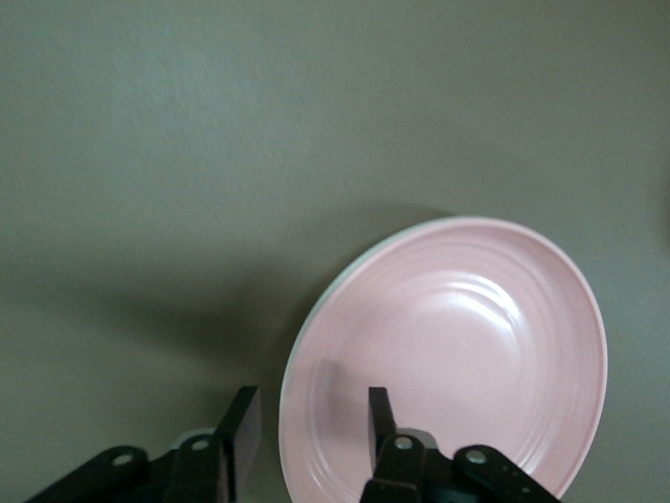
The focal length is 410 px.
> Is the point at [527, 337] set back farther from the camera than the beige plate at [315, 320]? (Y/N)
Y
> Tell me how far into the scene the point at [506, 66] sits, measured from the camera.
0.228 m
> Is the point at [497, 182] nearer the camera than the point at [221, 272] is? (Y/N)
N
